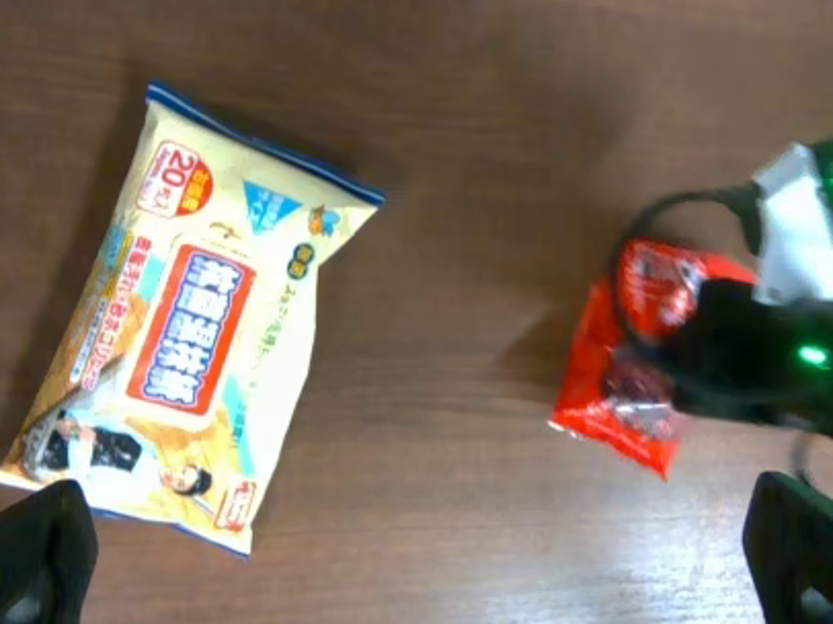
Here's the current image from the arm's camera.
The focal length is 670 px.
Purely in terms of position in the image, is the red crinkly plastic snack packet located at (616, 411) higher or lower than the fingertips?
higher

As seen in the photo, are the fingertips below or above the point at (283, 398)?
below

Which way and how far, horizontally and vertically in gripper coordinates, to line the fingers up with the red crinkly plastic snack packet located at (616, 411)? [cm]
11.5 to the right, 17.4 down

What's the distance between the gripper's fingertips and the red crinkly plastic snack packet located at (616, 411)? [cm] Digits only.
32.8

